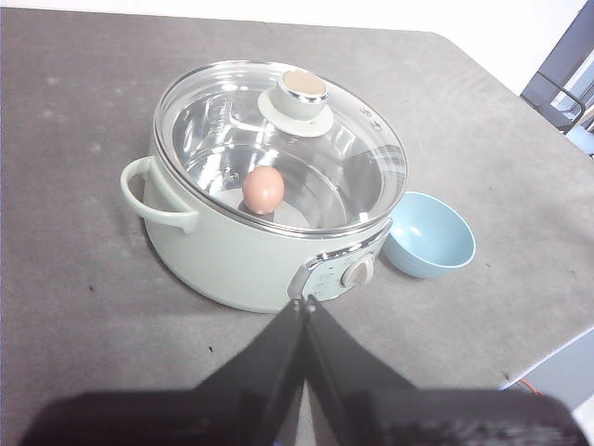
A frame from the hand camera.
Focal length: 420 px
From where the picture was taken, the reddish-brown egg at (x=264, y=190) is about 0.416 m away.
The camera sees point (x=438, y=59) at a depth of 1.009 m.
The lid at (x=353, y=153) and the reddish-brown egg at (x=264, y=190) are 0.119 m apart.
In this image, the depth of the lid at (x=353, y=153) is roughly 0.474 m.
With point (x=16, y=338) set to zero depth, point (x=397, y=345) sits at 0.104 m.
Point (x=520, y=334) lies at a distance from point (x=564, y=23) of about 1.371 m.
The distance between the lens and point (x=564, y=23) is 1.420 m.
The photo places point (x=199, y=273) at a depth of 0.367 m.
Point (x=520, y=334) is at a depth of 0.503 m.
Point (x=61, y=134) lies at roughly 0.499 m from the camera.
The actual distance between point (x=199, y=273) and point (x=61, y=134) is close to 0.277 m.
